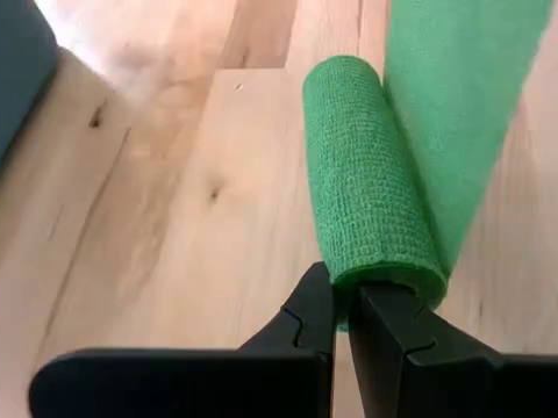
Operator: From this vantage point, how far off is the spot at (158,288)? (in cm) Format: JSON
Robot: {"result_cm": 18.1}
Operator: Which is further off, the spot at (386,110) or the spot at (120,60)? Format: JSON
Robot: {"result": "spot at (120,60)"}
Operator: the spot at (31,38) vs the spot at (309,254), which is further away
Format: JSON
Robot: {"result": "spot at (31,38)"}
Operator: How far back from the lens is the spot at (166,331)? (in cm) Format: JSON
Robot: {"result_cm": 17.1}
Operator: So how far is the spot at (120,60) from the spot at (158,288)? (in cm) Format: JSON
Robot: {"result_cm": 16.7}
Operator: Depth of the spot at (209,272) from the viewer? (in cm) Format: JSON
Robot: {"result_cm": 17.9}
